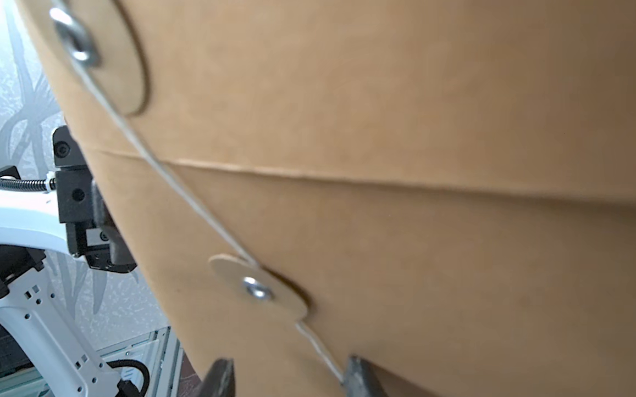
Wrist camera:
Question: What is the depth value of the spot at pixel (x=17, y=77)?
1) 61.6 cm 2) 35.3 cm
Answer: 1) 61.6 cm

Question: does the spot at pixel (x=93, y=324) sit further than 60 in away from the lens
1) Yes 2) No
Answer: 2) No

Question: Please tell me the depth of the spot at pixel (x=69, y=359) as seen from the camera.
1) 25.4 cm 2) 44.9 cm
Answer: 2) 44.9 cm

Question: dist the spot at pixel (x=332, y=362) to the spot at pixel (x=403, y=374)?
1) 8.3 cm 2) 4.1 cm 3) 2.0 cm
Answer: 3) 2.0 cm

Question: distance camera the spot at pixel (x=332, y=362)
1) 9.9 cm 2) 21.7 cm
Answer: 1) 9.9 cm

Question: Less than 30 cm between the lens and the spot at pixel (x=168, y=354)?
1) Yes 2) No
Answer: 2) No

